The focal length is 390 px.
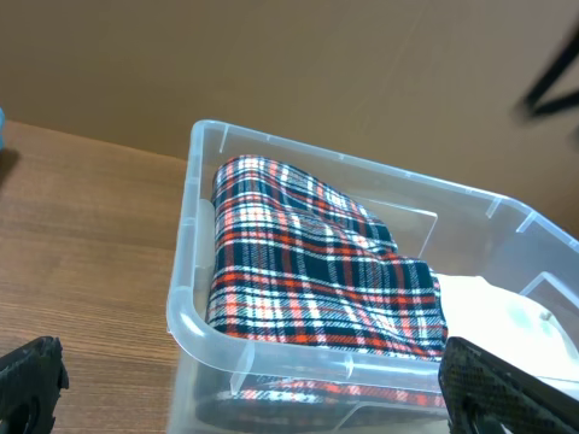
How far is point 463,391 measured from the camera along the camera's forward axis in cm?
8.8

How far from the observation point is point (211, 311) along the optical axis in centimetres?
21.4

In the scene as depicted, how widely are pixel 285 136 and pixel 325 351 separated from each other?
1.550 feet

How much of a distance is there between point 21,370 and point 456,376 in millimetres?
94

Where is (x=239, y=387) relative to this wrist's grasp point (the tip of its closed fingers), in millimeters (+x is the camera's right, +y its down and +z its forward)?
(-13, 42, 77)

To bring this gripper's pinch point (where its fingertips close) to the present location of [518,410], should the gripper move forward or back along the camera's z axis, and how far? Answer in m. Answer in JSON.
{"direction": "back", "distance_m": 0.023}

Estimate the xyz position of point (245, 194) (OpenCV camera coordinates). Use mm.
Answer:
(-33, -16, 286)

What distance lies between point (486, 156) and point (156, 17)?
55.6 cm

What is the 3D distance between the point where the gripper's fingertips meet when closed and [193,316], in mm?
65

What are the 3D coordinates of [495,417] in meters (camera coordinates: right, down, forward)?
(0.040, 0.040, 0.080)

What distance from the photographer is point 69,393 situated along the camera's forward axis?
0.787 ft

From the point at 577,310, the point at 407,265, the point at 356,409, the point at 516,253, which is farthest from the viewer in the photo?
the point at 516,253

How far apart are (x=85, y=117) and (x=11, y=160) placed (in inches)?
4.99

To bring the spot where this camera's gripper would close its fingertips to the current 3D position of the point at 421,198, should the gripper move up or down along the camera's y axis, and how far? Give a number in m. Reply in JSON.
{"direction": "up", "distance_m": 0.054}

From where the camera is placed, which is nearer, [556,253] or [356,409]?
[356,409]

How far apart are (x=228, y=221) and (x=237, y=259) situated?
0.037 meters

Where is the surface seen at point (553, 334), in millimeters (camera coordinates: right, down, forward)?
(236, 106, 370)

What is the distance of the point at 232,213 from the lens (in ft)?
0.883

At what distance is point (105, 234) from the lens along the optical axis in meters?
0.386

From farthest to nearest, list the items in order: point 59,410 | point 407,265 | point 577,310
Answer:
1. point 577,310
2. point 407,265
3. point 59,410

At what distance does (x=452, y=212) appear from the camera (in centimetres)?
46.2

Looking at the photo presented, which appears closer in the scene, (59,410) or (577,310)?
(59,410)

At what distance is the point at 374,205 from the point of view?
43.9cm

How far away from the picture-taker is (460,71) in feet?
1.936

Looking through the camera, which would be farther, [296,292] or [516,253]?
[516,253]

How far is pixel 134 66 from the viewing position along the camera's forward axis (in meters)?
0.510

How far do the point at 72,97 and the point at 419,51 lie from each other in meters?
0.486
